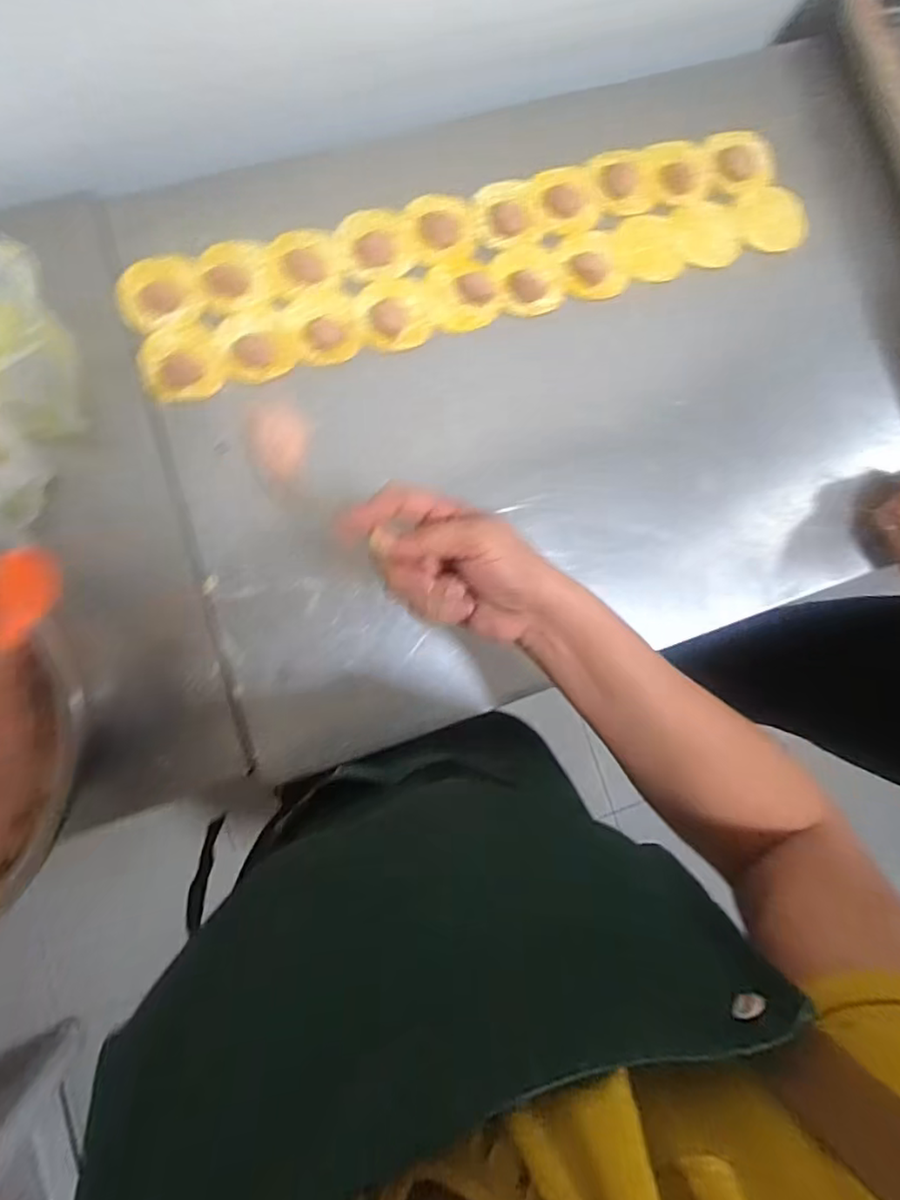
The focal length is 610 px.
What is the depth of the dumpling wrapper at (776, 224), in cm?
67.6
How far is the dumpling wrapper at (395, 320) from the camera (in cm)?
62.4
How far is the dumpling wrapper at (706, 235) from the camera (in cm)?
66.5
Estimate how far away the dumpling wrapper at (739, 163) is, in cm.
67.9
